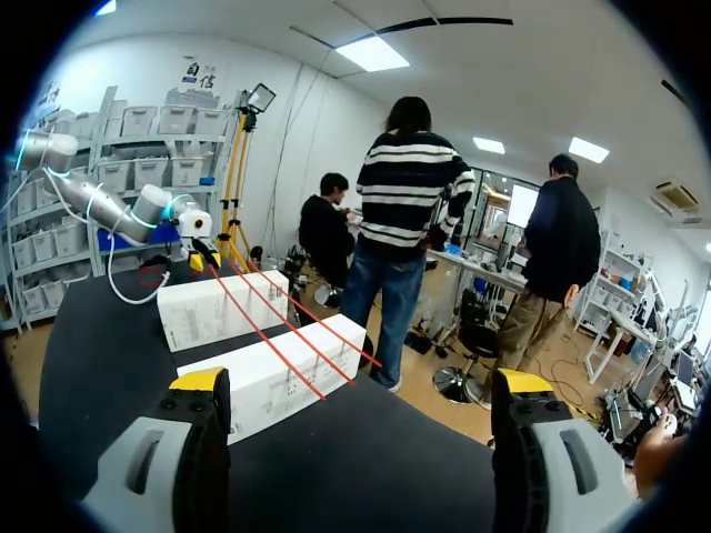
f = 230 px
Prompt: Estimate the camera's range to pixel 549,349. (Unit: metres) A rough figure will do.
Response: 1.95

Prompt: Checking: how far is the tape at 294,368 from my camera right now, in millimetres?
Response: 259

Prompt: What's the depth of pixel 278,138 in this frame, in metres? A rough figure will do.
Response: 2.25

